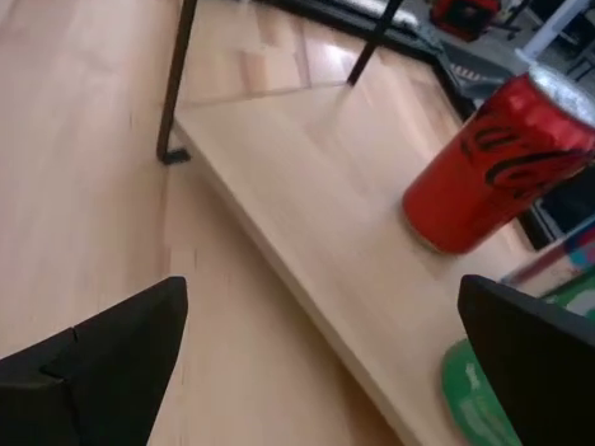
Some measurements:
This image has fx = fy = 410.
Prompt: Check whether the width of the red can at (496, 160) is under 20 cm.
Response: Yes.

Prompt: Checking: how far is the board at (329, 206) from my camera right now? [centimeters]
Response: 28.2 cm.

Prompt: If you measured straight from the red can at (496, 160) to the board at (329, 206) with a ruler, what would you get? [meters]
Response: 0.106 m.

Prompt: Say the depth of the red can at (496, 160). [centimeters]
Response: 24.6 cm.

